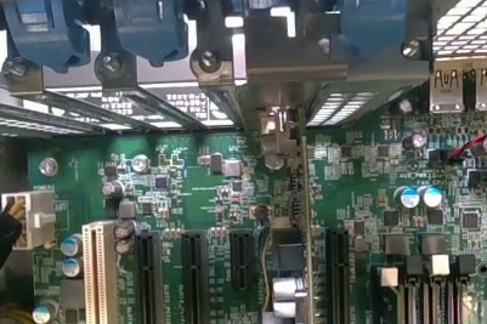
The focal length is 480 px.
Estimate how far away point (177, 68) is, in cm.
10.0
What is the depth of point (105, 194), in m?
0.203
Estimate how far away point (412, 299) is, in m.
0.203
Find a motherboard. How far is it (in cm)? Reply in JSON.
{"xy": [213, 180], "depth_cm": 20.9}
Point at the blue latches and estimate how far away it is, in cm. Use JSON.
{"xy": [152, 22], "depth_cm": 8.5}
